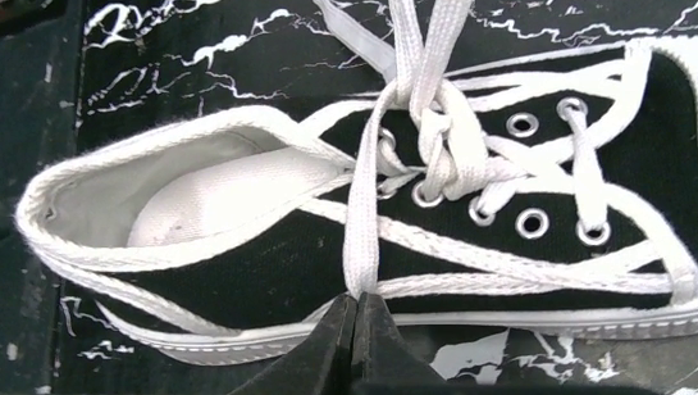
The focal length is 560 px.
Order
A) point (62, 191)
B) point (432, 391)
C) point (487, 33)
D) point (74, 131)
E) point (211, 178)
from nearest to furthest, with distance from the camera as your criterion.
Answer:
point (432, 391) → point (62, 191) → point (211, 178) → point (487, 33) → point (74, 131)

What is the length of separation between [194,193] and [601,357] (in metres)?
0.15

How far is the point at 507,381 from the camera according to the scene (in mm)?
178

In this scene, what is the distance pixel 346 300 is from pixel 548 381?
0.08 meters

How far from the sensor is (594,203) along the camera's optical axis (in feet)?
0.45

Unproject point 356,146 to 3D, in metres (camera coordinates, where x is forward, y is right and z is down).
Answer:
(0.154, 0.002, -0.014)

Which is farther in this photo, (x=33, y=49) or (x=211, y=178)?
(x=33, y=49)

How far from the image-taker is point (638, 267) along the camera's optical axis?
0.13m

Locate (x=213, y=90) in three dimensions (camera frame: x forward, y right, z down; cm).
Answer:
(26.9, -6.3, -4.9)

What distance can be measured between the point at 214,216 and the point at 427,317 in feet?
0.27

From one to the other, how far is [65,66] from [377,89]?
0.604 feet

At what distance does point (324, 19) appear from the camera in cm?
25.8

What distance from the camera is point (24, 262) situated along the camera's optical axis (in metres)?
0.28

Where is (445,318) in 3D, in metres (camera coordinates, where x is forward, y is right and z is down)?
(0.155, 0.028, 0.035)

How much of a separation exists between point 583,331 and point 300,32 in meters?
0.18

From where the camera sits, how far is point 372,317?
117 mm

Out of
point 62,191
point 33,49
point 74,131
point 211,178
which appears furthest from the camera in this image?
point 33,49

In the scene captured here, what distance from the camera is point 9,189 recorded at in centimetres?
29.7

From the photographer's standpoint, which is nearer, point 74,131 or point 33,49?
point 74,131

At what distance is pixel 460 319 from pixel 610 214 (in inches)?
1.96

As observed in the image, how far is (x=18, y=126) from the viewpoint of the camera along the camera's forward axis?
12.26 inches

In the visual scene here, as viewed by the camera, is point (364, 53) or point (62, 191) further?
point (364, 53)

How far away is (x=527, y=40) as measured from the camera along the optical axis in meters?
0.22
